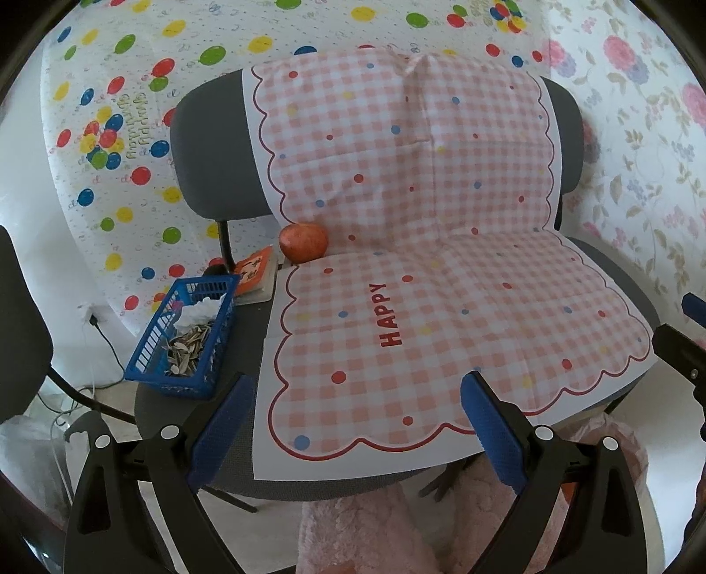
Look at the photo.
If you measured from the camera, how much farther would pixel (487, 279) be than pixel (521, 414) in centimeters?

28.4 centimetres

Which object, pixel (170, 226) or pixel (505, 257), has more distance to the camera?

Pixel (170, 226)

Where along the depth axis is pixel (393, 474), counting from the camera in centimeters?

20.0 centimetres

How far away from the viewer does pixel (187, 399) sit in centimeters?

25.6 centimetres

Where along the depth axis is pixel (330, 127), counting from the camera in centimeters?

35.6 centimetres

